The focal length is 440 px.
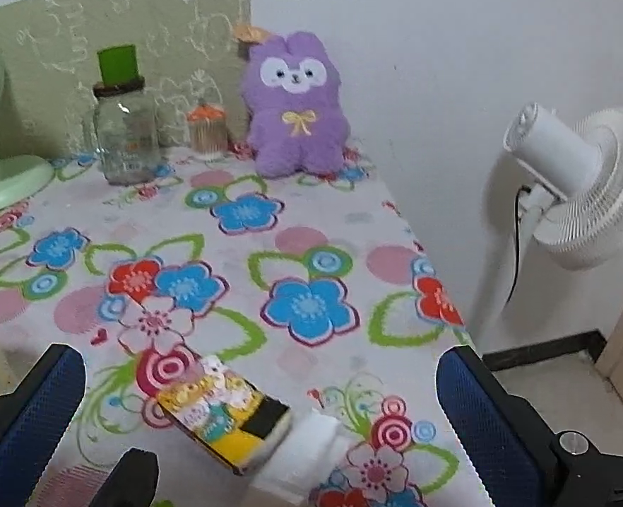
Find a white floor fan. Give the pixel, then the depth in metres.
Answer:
(588, 187), 0.588 metres

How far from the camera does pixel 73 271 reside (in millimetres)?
395

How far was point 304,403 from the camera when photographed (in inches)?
11.28

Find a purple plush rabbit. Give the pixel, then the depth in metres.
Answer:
[297, 107], 0.550 metres

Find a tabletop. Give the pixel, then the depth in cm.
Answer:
[318, 237], 45.4 cm

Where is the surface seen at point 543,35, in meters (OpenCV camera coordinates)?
(0.442, -0.386, 0.647)

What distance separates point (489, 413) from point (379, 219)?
40.8cm

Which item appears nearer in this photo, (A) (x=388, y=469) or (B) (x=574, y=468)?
(B) (x=574, y=468)

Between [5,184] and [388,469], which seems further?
[5,184]

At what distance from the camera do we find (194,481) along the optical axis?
23.2cm

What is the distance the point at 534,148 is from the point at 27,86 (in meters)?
0.823

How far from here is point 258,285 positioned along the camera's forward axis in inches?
15.38

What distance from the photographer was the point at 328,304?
0.372 m

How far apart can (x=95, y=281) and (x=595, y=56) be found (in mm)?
943

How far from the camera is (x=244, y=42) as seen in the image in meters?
0.605

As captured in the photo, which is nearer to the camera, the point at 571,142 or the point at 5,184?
the point at 5,184

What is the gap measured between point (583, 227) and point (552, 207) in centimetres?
9.1

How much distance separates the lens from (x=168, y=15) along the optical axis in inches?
22.10

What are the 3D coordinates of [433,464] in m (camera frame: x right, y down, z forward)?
(0.080, 0.133, 0.246)

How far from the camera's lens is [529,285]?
1.016 m
